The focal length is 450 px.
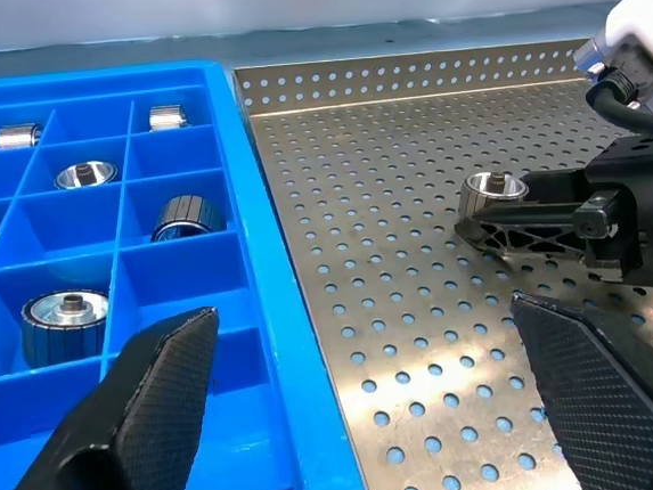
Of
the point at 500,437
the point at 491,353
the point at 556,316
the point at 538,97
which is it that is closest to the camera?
the point at 556,316

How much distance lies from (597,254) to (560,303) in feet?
0.466

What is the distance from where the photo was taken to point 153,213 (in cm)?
25.4

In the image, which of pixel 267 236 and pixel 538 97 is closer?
pixel 267 236

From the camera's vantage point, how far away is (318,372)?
0.135m

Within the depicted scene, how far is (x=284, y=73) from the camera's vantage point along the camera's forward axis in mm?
413

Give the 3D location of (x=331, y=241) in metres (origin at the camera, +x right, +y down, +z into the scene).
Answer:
(0.003, -0.002, 0.271)

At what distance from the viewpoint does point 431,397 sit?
187mm

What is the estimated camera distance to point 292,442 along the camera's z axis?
121mm

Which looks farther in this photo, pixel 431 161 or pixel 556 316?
pixel 431 161

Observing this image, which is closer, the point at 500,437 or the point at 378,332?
the point at 500,437

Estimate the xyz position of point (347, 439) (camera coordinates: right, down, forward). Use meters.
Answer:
(0.006, 0.051, 0.118)

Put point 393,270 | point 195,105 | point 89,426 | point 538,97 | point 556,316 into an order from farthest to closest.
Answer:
point 538,97 > point 195,105 > point 393,270 > point 556,316 > point 89,426

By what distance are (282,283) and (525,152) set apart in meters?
0.269

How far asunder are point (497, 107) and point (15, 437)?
421 millimetres

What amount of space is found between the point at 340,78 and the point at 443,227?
0.213m

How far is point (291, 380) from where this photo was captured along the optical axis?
0.436ft

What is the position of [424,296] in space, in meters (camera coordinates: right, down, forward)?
(0.051, 0.027, 0.234)

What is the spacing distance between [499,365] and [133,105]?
0.296m

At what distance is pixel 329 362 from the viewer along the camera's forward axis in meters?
0.201

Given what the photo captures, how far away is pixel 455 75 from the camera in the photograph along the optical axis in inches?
17.67

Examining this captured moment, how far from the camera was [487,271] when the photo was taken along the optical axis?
248mm

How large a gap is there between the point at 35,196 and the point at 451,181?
0.841 feet
